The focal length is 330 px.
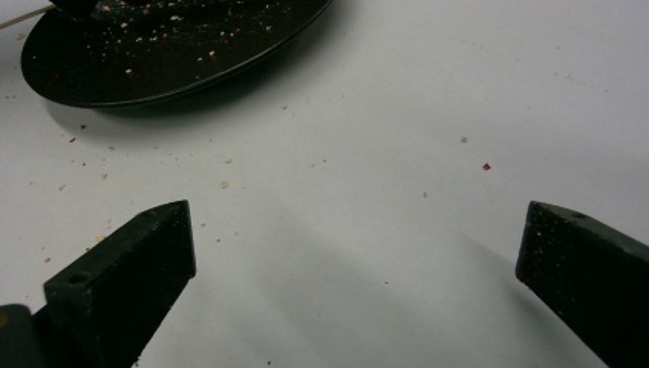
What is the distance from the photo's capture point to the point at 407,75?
0.540 ft

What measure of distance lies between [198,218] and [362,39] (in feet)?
0.43

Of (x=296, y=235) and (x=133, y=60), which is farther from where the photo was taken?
(x=133, y=60)

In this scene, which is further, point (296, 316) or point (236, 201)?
point (236, 201)

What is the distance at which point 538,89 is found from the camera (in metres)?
0.14

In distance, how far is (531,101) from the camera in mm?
142

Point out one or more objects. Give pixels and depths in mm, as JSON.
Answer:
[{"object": "table", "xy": [383, 154], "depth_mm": 140}]

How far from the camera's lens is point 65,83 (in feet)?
0.59

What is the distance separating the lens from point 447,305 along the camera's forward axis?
103 mm

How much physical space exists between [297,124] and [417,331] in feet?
0.33

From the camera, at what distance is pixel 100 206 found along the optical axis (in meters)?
0.15

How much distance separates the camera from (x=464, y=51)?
16.8 cm

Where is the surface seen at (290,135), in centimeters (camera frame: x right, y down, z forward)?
(-1.6, -2.2, 15.6)

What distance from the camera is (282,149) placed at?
0.497 feet

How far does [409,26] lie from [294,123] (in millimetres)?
91

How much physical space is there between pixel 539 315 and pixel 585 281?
1.46 inches

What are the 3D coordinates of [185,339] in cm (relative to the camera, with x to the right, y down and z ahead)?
(-4.6, 5.2, 11.1)

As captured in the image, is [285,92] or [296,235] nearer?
[296,235]
